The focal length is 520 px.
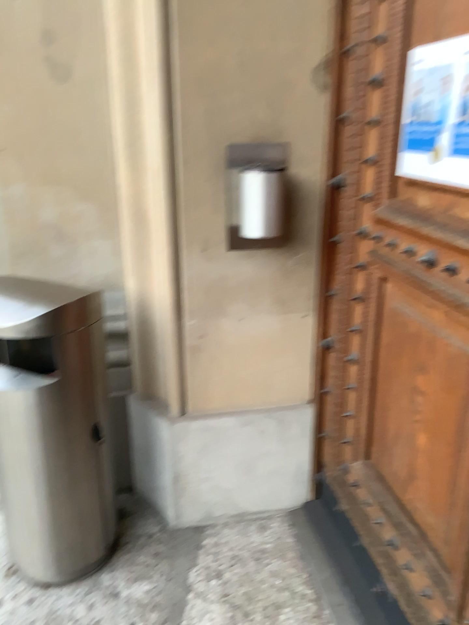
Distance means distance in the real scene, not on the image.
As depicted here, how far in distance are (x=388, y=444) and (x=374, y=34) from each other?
1148 mm

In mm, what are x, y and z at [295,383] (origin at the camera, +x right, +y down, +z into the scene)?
(241, 302, 2014)

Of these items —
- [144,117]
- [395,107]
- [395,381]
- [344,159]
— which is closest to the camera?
[395,107]

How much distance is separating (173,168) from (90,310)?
0.53m

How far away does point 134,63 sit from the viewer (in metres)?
1.68

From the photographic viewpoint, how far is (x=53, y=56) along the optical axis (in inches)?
72.0

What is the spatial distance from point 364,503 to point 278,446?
497mm

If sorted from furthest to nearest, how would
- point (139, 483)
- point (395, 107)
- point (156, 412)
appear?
point (139, 483), point (156, 412), point (395, 107)

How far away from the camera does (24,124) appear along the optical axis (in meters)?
1.88

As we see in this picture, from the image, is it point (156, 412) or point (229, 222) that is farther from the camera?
point (156, 412)

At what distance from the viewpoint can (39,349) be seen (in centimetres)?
190

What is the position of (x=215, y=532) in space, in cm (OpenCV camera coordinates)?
(-7, 90, 206)

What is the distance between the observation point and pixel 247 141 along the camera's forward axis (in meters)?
1.70

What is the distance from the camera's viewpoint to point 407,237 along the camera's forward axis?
1294mm

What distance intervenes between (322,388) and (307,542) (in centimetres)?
59

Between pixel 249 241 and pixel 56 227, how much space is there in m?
0.78

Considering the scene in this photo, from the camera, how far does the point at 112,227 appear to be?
2.06 metres

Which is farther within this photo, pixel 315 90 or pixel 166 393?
pixel 166 393

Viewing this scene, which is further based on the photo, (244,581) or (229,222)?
(244,581)

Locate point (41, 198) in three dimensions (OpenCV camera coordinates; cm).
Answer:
(-73, -41, 197)

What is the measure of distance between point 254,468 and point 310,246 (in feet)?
3.01

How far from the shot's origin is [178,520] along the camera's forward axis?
6.81 feet

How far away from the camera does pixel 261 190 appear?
1590 millimetres
